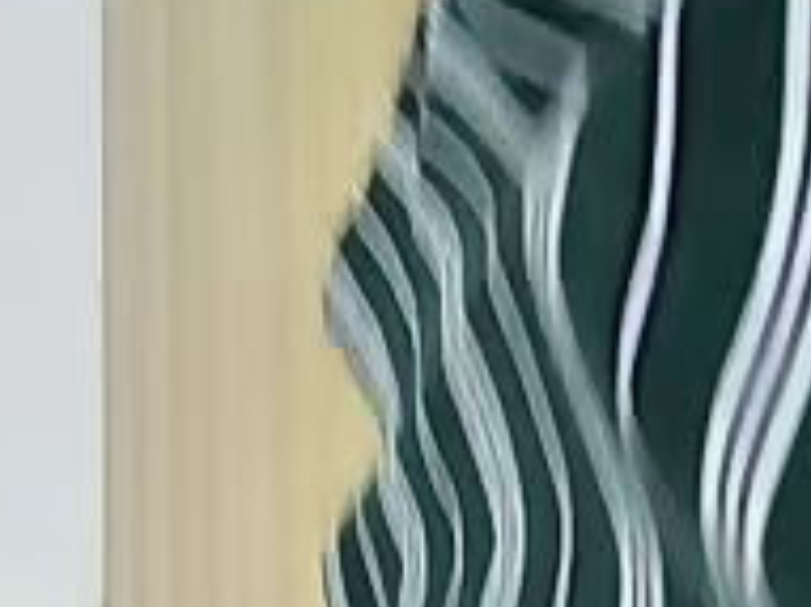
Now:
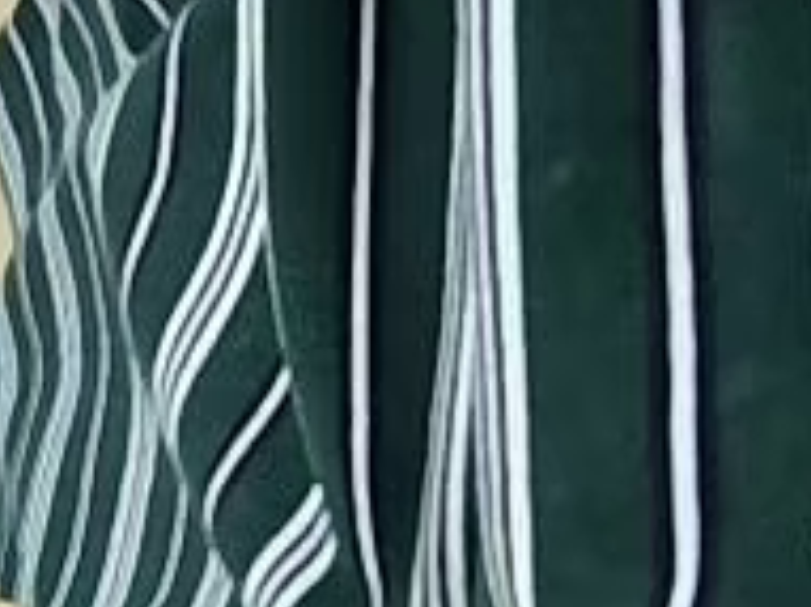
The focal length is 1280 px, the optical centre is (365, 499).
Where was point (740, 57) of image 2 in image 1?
moved
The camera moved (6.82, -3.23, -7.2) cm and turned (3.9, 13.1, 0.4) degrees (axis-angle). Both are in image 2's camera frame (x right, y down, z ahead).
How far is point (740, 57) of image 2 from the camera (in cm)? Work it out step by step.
In image 1: it moved, so can't triangulate
Estimated depth ≈ 10.4 cm
